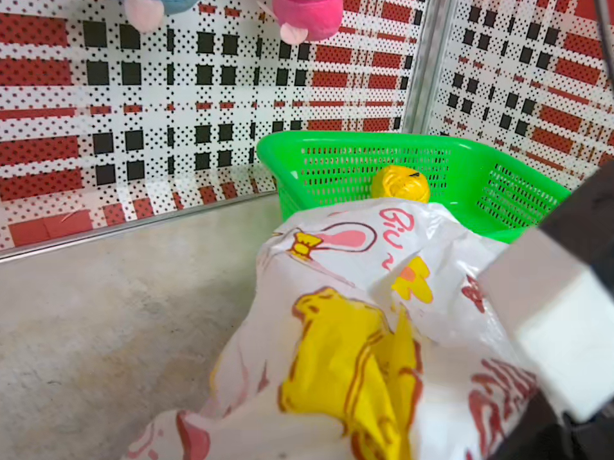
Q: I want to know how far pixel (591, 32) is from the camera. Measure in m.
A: around 0.564m
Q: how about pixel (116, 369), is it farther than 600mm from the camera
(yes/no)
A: no
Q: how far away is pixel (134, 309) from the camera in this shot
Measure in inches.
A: around 16.1in
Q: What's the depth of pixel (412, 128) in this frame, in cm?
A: around 81.5cm
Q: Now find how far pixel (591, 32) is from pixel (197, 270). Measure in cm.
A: around 60.8cm
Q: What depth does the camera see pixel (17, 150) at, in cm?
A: around 48.0cm
